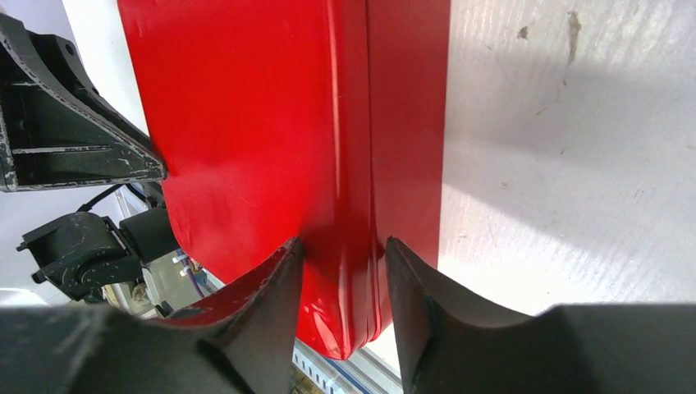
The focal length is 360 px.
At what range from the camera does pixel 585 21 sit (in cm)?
11.4

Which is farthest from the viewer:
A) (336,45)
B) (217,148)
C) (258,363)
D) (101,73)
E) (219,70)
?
(101,73)

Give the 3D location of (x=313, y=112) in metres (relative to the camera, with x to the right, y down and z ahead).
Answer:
(-0.012, -0.030, 0.118)

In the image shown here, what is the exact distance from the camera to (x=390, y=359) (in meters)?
0.263

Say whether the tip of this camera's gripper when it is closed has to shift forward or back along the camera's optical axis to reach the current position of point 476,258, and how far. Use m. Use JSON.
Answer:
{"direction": "forward", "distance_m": 0.027}

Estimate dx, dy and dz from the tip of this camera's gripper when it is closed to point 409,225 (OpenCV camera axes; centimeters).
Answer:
(2.9, -0.7, 0.8)

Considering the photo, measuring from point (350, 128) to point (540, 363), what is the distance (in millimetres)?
91

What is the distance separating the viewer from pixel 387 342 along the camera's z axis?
0.256 metres

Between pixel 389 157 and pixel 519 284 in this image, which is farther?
pixel 519 284

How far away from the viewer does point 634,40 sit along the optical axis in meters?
0.108

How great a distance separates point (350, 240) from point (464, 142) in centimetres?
7.1

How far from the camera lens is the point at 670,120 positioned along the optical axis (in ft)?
0.359

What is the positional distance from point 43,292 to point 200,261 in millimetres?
231

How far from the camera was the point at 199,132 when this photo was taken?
187 mm

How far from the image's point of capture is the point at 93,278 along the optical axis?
377 mm

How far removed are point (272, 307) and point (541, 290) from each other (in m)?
0.128

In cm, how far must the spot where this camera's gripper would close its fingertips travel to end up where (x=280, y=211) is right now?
3.1

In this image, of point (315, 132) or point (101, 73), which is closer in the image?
point (315, 132)

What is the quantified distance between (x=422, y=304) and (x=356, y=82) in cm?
7.0

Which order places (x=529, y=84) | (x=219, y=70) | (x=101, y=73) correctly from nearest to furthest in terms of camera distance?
(x=529, y=84) → (x=219, y=70) → (x=101, y=73)

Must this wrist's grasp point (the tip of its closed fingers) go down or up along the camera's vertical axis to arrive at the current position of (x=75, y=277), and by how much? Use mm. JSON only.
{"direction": "down", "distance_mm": 63}

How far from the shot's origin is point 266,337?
79 mm

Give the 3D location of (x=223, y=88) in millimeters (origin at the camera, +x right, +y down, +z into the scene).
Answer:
(-55, -49, 156)

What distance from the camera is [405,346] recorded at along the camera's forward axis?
0.097m

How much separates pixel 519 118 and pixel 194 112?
0.506 ft

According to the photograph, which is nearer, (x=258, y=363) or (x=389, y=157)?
(x=258, y=363)

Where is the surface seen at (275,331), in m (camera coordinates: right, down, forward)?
(-0.018, 0.033, 0.088)
